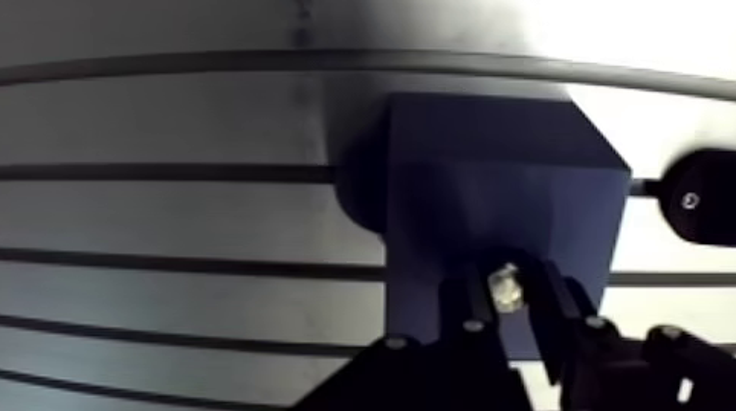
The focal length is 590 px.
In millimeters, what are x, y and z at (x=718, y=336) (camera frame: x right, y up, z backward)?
(196, -73, -280)

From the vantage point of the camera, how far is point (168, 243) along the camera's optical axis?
0.886 feet

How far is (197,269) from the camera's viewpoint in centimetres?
28.0

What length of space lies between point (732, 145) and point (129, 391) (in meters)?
0.360

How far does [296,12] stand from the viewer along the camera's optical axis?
0.216 metres

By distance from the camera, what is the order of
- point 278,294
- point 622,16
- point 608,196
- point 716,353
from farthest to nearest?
point 278,294
point 622,16
point 608,196
point 716,353

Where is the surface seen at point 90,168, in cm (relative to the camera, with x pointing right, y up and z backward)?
(-13.3, 1.8, -25.9)

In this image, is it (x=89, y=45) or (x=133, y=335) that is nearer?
(x=89, y=45)

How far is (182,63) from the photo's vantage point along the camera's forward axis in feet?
0.768

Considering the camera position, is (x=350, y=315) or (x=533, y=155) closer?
(x=533, y=155)

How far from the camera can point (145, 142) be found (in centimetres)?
24.6

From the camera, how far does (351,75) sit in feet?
0.746

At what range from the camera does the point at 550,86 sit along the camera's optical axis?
0.735 feet

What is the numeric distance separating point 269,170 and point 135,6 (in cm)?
9.3

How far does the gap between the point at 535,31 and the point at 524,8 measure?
0.033ft

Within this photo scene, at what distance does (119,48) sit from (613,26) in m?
0.201

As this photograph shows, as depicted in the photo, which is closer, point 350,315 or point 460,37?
point 460,37

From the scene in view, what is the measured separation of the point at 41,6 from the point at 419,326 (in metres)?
0.206

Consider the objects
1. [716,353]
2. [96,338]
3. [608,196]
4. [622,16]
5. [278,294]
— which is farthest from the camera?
[96,338]

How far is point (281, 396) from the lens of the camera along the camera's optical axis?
0.314 meters

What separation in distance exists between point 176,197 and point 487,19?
6.13 inches

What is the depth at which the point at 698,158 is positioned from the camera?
0.227 meters

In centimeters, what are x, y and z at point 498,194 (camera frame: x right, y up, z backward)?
(3.9, 0.3, -17.1)
